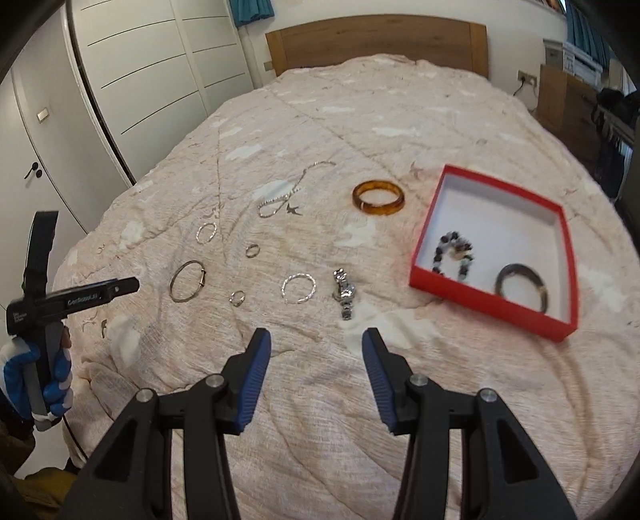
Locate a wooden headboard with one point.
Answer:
(376, 40)

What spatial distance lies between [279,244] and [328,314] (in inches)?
4.71

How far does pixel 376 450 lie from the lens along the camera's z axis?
15.0 cm

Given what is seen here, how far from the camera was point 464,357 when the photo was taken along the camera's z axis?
0.17 meters

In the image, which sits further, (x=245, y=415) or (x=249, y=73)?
(x=249, y=73)

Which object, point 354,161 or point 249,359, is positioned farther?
point 354,161

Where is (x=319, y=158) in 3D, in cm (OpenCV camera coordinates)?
(0.5, -21.6, 44.2)

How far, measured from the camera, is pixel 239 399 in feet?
0.22

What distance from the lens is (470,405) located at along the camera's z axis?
0.203 ft

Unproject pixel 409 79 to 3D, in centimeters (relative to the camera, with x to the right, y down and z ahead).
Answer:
(44.2, -90.3, 84.2)

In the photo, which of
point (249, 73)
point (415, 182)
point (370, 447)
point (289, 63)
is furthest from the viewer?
point (249, 73)

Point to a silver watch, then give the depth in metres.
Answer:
(345, 292), 0.251 metres

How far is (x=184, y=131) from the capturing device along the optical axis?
115.0 cm

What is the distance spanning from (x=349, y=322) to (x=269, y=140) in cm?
52.5

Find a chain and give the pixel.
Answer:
(288, 192)

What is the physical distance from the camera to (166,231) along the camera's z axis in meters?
0.39

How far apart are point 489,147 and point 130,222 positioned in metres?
0.86

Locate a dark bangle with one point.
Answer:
[520,267]

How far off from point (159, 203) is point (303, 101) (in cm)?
69.1

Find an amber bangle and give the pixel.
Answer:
(378, 212)

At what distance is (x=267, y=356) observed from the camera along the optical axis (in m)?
0.10

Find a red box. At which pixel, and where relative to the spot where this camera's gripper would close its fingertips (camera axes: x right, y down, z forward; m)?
(480, 298), offset (0.153, -0.009, 0.064)

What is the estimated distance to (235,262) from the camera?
0.31 metres
